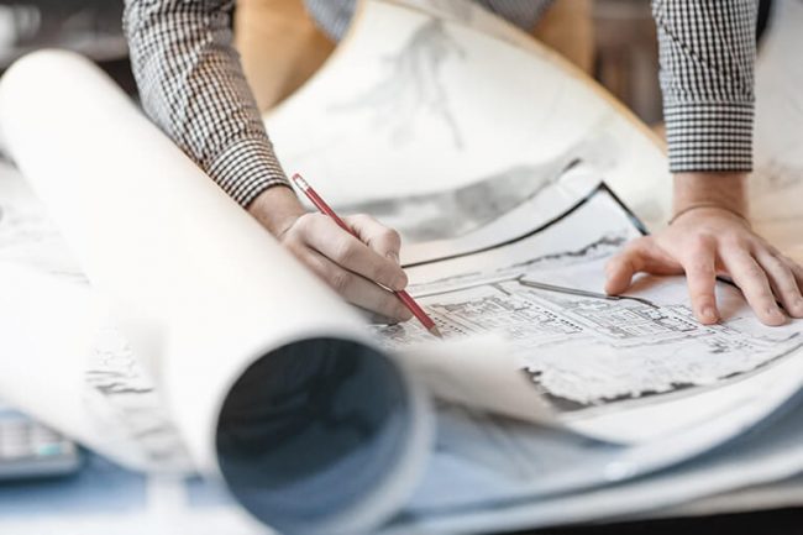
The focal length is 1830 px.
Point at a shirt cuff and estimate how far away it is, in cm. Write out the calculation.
Pixel: (709, 136)
Edges: (666, 136), (751, 137)
Apparent span = sqrt((751 - 666)^2 + (137 - 136)^2) = 85 px
Real span: about 7.6 cm
Depth = focal length * real span / apparent span = 1830 * 7.6 / 85 = 163.6 cm
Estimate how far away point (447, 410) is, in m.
1.196
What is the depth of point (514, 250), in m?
1.605
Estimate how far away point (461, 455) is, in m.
1.166
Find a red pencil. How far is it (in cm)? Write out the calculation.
Pixel: (348, 230)
Edges: (294, 174), (441, 337)
Apparent span = sqrt((441 - 294)^2 + (337 - 174)^2) = 219 px
Real span: about 17.4 cm
Depth = focal length * real span / apparent span = 1830 * 17.4 / 219 = 145.4 cm
